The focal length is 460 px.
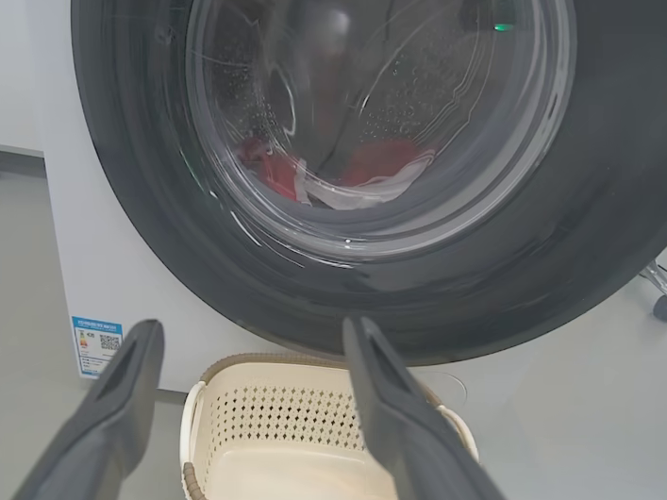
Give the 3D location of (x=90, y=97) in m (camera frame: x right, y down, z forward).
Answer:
(-0.197, -0.126, 0.354)

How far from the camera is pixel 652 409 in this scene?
825 mm

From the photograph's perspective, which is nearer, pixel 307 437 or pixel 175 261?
pixel 175 261

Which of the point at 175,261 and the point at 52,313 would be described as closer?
the point at 175,261

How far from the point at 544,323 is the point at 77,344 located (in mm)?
494

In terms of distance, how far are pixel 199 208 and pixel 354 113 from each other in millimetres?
174

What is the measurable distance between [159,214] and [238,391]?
22.5 cm

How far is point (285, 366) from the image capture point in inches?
20.06

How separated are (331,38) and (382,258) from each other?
0.204 m

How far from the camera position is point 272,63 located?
1.397 feet

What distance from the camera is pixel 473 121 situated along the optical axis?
46.3cm

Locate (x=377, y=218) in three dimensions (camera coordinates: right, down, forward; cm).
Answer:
(4.3, -3.1, 48.3)

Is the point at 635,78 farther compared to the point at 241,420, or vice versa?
the point at 241,420

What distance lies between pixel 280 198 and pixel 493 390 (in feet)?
1.146

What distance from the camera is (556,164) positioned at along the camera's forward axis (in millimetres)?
417

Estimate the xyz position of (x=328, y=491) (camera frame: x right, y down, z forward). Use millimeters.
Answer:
(-4, 279, 525)

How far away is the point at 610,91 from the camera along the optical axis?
38.7 centimetres

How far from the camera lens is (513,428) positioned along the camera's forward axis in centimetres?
71.9

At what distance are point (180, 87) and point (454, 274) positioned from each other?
296 millimetres

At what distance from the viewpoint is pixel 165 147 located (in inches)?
15.41

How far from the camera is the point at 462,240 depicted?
449 millimetres
